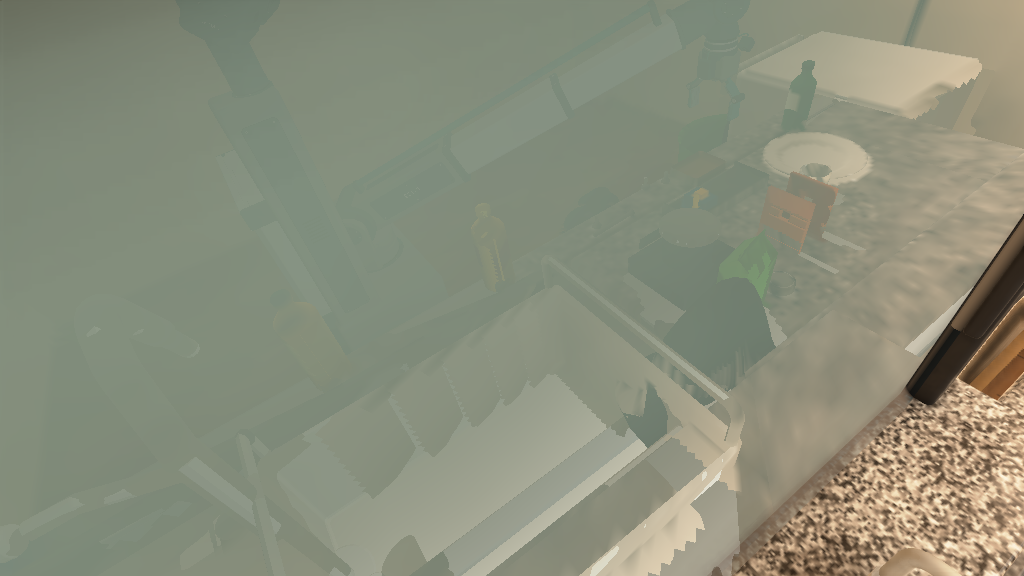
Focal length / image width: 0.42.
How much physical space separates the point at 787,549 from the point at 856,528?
0.283ft

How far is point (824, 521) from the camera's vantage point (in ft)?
1.920

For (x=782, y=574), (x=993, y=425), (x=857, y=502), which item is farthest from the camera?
(x=993, y=425)

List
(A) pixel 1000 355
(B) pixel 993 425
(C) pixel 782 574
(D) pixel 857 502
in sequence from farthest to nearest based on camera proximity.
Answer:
(A) pixel 1000 355, (B) pixel 993 425, (D) pixel 857 502, (C) pixel 782 574

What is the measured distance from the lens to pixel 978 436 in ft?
2.055

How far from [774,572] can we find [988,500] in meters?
0.271

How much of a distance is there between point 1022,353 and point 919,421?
71.71 inches

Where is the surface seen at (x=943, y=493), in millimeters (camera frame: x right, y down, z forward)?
(516, 246, 587)

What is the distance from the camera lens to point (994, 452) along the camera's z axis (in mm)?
610

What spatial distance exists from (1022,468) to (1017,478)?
0.057ft

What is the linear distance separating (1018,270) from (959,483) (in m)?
0.271

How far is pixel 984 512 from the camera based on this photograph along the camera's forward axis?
566 mm

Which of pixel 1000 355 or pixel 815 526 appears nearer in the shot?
pixel 815 526

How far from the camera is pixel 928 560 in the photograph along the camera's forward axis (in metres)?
0.431

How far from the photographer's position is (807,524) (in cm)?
58.6

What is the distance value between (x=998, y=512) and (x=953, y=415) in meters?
0.127

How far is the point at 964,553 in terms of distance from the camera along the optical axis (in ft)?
1.776

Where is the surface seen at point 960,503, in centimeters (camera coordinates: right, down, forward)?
(52.7, 25.3, 57.6)

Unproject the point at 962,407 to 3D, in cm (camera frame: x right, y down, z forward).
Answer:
(60.3, 16.0, 65.6)

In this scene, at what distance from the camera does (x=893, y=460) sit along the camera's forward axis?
62.2cm

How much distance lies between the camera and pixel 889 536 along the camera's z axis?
0.564 metres

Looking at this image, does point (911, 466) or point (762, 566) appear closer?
point (762, 566)
